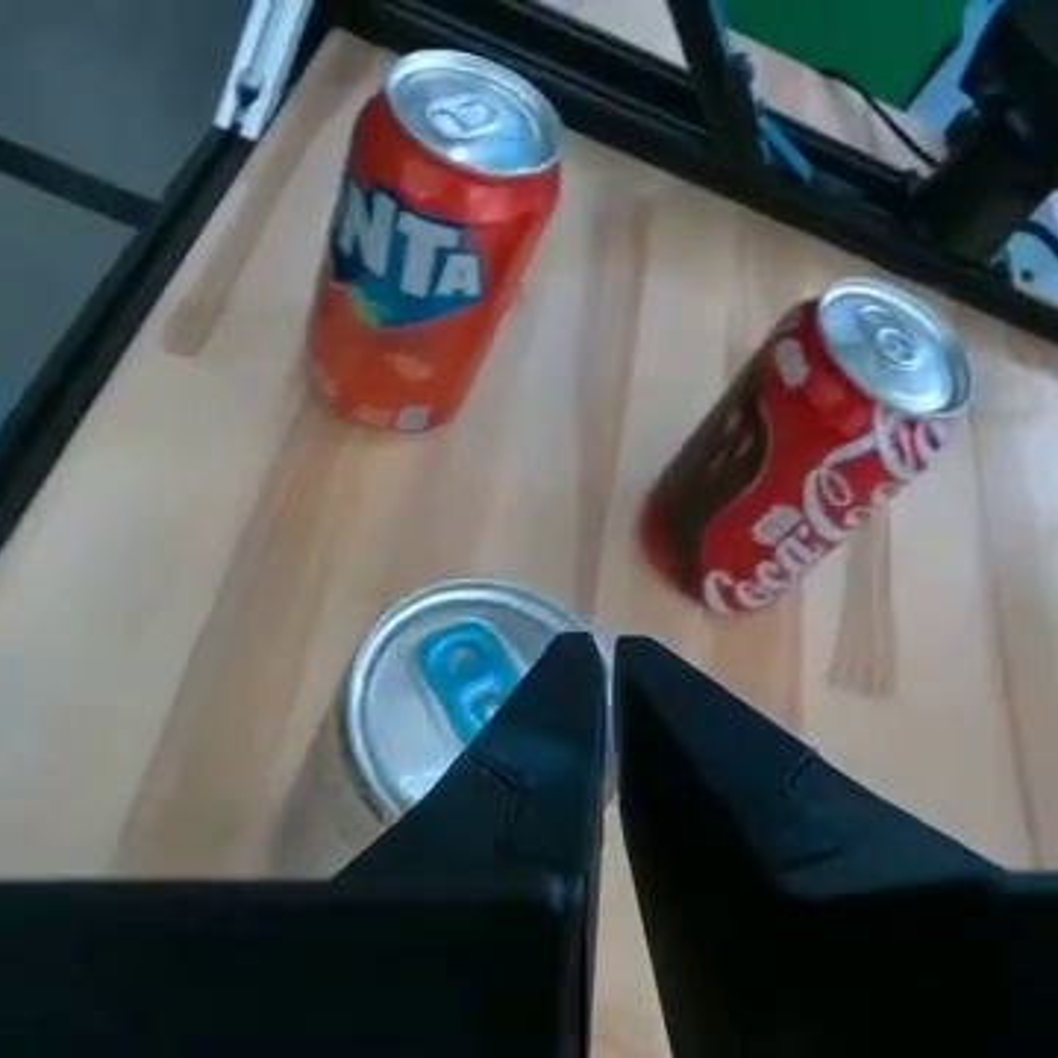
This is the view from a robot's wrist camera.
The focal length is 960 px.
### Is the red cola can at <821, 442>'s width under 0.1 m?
Yes.

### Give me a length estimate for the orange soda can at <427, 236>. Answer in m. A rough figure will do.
0.13

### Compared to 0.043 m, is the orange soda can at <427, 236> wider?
Yes.

